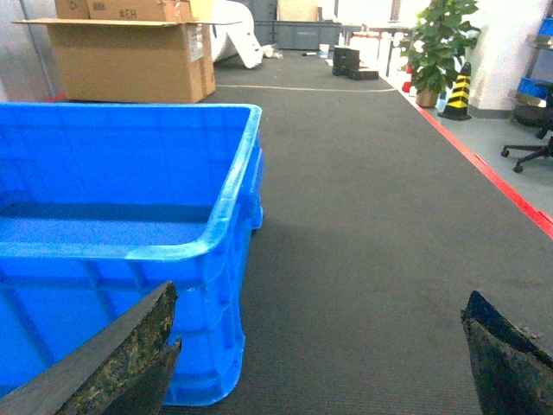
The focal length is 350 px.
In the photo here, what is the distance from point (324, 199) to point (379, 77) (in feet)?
4.387

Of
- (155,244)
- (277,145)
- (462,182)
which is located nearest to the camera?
(155,244)

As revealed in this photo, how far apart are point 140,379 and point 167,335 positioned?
17 mm

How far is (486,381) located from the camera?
88 mm

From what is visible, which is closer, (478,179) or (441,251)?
(441,251)

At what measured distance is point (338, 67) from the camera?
1.745 metres

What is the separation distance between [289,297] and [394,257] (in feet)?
0.538

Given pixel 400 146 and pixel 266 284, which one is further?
pixel 400 146

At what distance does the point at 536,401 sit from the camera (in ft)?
0.231

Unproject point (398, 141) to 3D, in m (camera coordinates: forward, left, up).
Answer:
(0.892, -0.299, 0.188)

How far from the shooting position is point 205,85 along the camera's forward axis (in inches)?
48.68

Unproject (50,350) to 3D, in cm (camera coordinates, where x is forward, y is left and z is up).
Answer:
(25.1, 17.0, -10.0)

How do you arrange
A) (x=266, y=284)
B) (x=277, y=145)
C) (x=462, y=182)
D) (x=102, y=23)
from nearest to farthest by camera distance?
(x=266, y=284), (x=462, y=182), (x=277, y=145), (x=102, y=23)

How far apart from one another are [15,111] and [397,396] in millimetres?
577

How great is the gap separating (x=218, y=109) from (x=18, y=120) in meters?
0.279

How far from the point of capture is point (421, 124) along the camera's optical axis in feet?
3.357

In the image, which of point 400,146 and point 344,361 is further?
point 400,146

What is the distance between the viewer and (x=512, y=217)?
565mm

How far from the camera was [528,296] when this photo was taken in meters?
0.408

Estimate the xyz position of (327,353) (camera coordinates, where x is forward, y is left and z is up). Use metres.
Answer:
(0.335, -0.043, -0.135)

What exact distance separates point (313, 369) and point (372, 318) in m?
0.093

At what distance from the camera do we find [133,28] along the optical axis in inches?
40.24

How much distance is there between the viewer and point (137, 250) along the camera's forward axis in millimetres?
200
